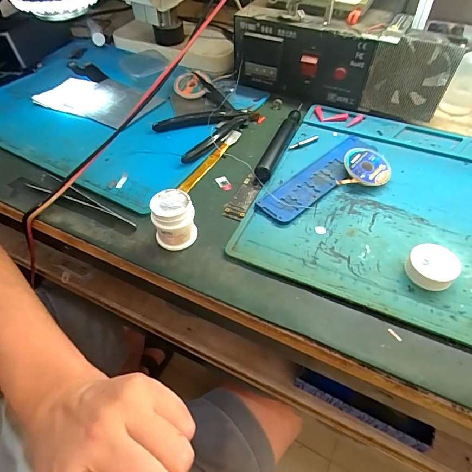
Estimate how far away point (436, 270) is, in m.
0.249
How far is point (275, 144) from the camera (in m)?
0.354
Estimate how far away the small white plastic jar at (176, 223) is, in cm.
28.0
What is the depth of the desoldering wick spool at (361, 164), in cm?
32.2
